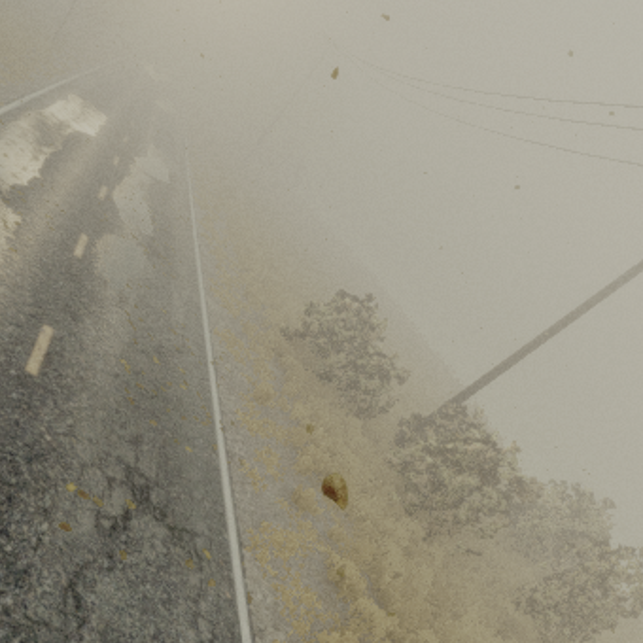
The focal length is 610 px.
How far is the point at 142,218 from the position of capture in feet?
59.7

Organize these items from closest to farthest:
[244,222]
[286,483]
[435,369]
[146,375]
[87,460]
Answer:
[87,460]
[146,375]
[286,483]
[244,222]
[435,369]

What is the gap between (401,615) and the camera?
34.1 ft

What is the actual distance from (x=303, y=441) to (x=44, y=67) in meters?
24.4

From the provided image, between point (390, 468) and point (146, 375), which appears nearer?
point (146, 375)

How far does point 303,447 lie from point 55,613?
858cm

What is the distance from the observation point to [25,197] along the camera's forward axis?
42.3 feet

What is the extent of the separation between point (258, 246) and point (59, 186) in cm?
1200

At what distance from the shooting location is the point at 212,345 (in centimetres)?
1451

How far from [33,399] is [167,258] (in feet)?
32.3

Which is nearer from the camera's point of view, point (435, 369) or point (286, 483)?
point (286, 483)

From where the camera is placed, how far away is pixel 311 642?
26.9 ft

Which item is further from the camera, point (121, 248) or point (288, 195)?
point (288, 195)

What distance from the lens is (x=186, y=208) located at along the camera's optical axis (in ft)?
78.9

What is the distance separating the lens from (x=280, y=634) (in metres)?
7.95

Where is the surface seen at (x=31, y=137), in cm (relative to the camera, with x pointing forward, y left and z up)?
(1689, 852, 541)

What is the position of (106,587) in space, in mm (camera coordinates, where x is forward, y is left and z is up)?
(6004, 2295, -2845)

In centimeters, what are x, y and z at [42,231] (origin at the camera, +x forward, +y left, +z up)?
(1205, 588, 190)

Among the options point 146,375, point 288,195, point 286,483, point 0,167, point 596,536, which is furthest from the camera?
point 288,195
